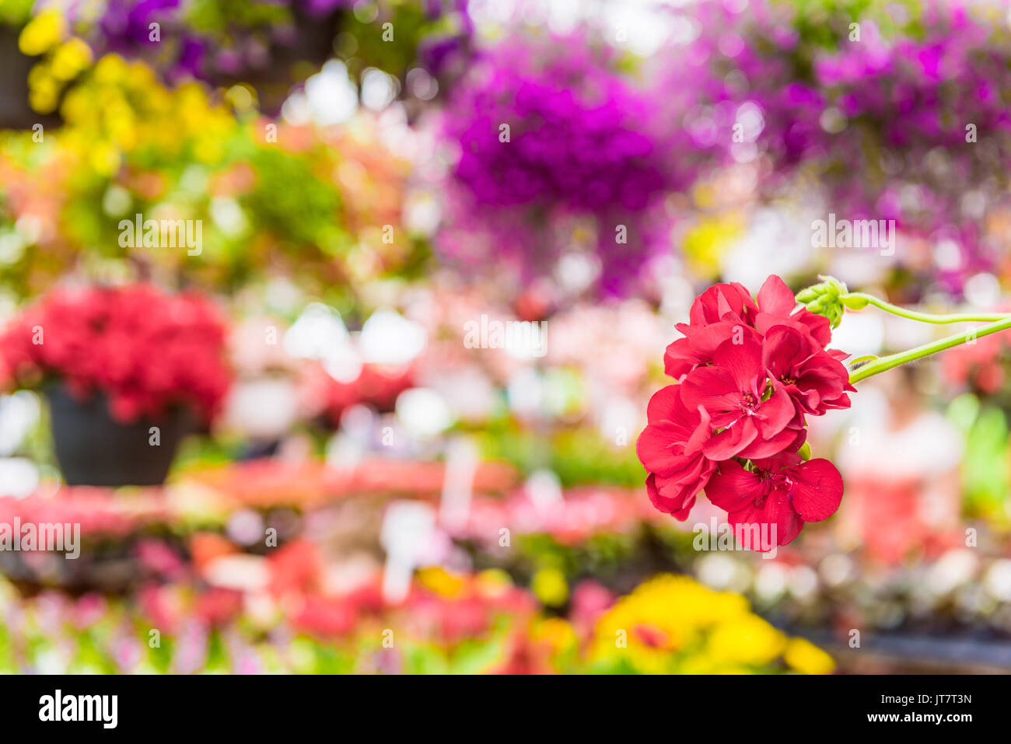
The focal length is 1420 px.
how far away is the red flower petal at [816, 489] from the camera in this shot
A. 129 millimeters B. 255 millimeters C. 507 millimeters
C.

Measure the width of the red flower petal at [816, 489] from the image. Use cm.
2.2 centimeters

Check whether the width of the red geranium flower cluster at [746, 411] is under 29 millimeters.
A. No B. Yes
A.

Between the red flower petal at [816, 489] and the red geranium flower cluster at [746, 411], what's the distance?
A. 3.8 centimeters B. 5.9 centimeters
A.

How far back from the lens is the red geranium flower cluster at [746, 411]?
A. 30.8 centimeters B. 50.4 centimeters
B.

